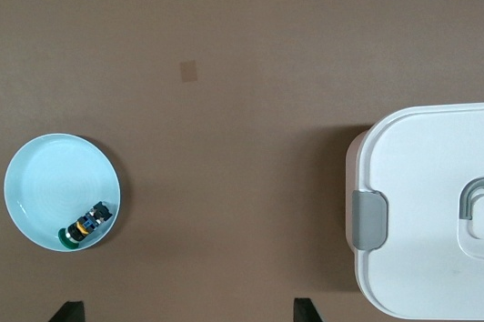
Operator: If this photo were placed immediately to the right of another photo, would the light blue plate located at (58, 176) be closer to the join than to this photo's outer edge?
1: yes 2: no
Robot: 1
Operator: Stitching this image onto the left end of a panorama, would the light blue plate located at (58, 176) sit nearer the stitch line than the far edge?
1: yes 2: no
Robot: 2
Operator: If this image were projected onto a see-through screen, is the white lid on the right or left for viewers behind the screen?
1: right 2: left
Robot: 2
